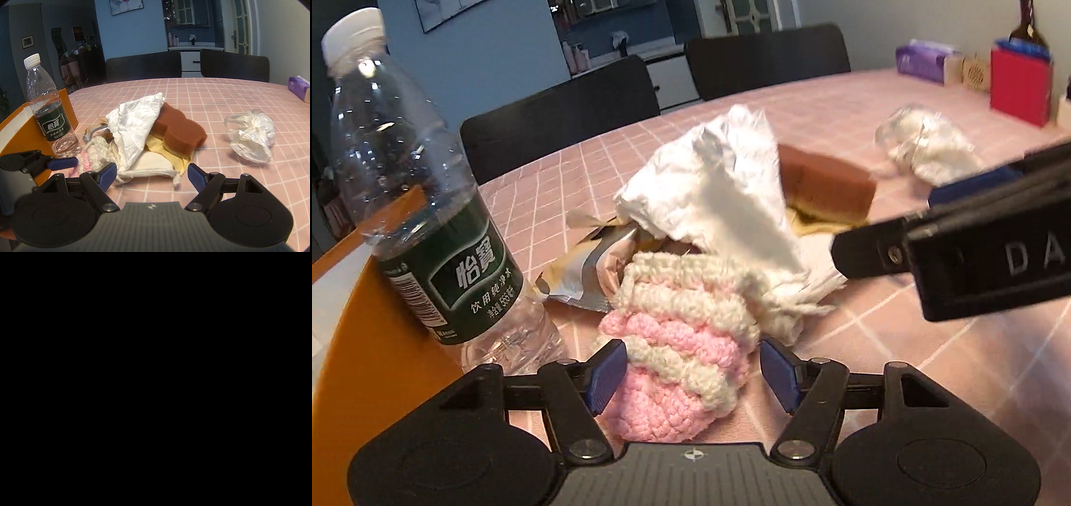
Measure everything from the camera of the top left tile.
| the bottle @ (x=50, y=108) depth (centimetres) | 20.9 |
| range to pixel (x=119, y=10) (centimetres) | 136.6 |
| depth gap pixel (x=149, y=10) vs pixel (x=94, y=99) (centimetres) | 81.0 |
